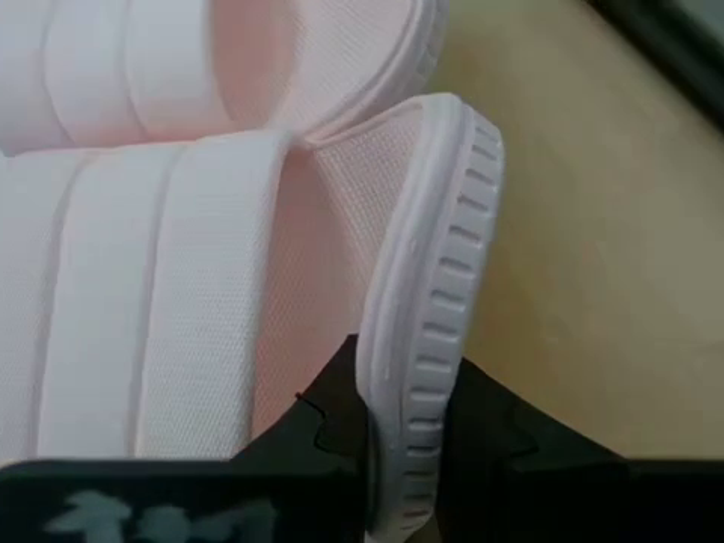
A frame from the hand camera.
| depth to the point at (592, 162) | 24.1 centimetres. |
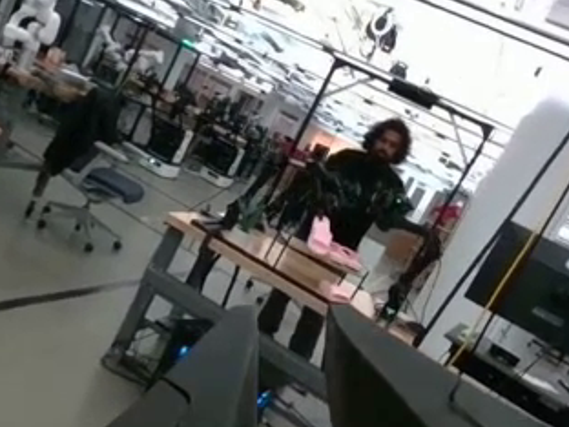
| depth to the point at (475, 305) | 272.6 centimetres. |
